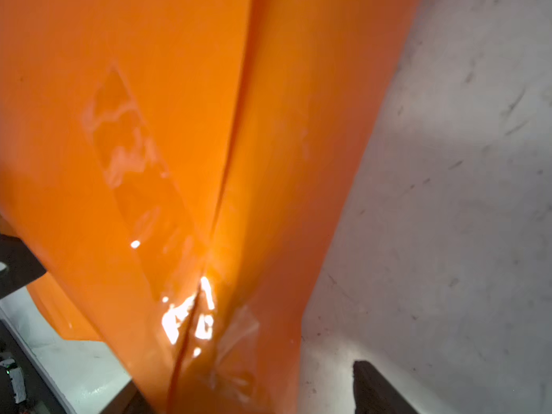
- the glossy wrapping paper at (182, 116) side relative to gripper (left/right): Left
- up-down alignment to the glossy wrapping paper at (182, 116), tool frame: 3.2 inches up
